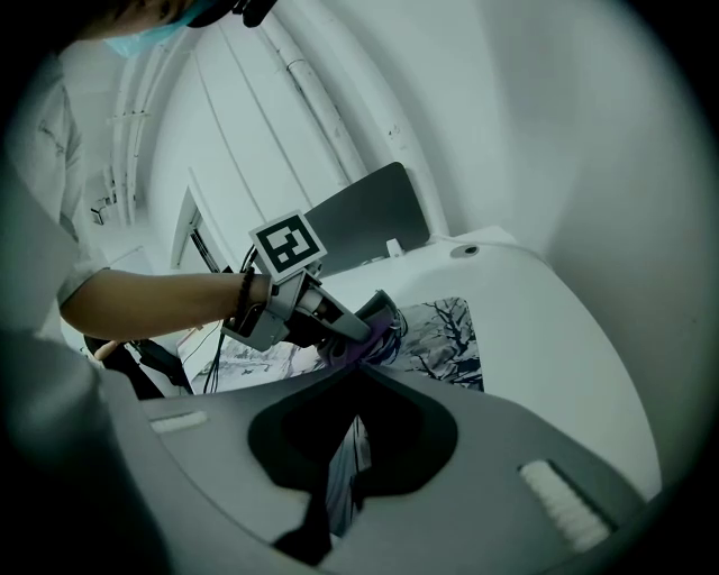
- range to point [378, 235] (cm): 51.1
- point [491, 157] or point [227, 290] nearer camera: point [227, 290]
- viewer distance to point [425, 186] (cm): 41.2
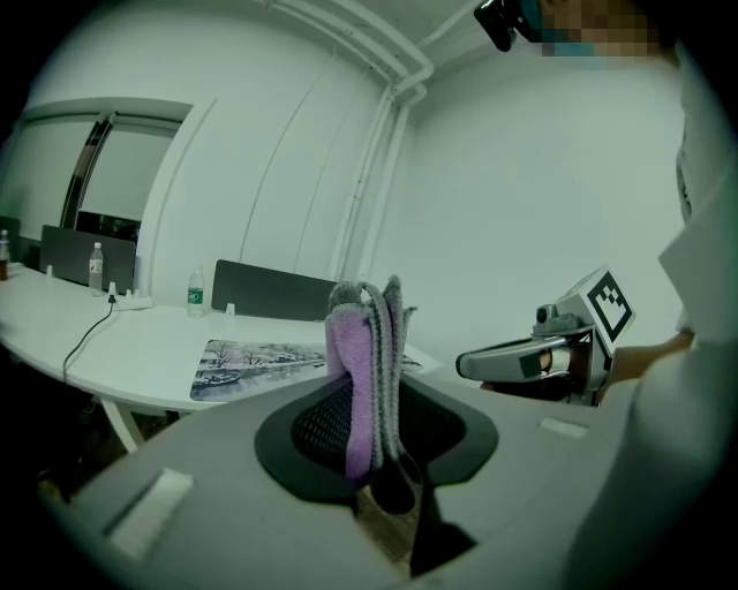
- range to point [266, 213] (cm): 81.1
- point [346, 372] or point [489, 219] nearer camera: point [346, 372]
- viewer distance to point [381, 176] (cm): 117.1
